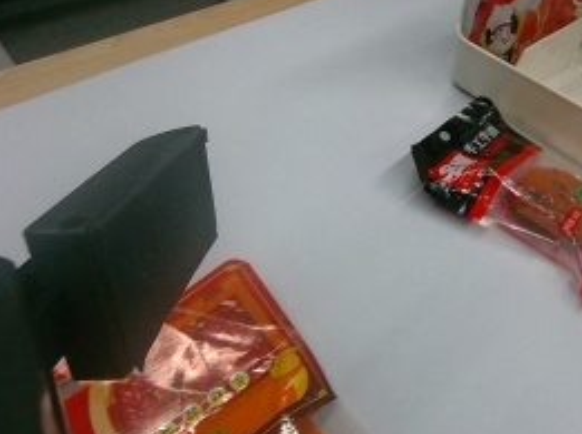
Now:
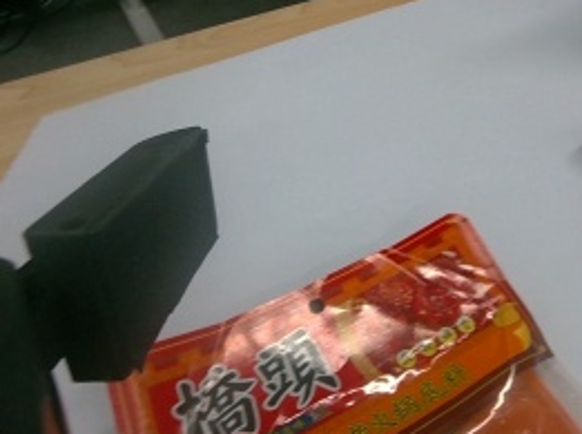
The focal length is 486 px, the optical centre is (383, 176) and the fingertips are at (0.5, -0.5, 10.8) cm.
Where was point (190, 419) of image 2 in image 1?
out of view
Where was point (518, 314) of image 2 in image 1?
[299, 360]
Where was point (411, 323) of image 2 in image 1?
[178, 388]
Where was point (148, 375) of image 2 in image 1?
out of view
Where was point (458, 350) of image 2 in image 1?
[225, 411]
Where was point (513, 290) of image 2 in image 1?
[299, 333]
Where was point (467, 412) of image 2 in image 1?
out of view
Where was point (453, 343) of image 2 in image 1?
[222, 404]
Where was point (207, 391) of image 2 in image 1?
out of view
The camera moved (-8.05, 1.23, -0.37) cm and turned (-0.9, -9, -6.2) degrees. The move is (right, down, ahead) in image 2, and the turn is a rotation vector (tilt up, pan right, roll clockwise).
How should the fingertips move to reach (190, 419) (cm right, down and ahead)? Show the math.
Same point in image 1: out of view, so can't triangulate
Depth by eye ~ 19.4 cm
Right of the camera = (x - centre x) * depth / focal length = (190 - 383) * 19.4 / 486 = -7.7 cm
Down from the camera = (y - centre y) * depth / focal length = (419 - 176) * 19.4 / 486 = 9.7 cm
Offset = (right, down, depth) - fingertips = (-7.7, 9.7, 19.4) - (0.5, -0.5, 10.8) = (-8.2, 10.2, 8.6) cm
Between the fingers? no
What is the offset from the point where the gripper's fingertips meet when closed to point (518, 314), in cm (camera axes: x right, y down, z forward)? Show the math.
Same point in image 1: (299, 360)
Lens distortion: small
Corrected for the turn = (299, 360) rotated by (0.9, 9, 6.2) degrees = (358, 342)
Disparity in x = 358 - 518 = -160 px
Pixels from centre = 358 - 383 = -25 px
Depth = (focal length * move right - pixels from centre * move ahead) / disparity = (486 * (-8.05) - (-25) * (-0.37)) / (-160) = (-3912.3 - 9.25) / (-160) = -3921.55 / (-160) = 24.5 cm
Right of the camera = (x - centre x) * depth / focal length = (518 - 383) * 24.5 / 486 = 6.8 cm
Down from the camera = (y - centre y) * depth / focal length = (314 - 176) * 24.5 / 486 = 7.0 cm
Offset = (right, down, depth) - fingertips = (6.8, 7.0, 24.5) - (0.5, -0.5, 10.8) = (6.3, 7.5, 13.7) cm
Between the fingers? no
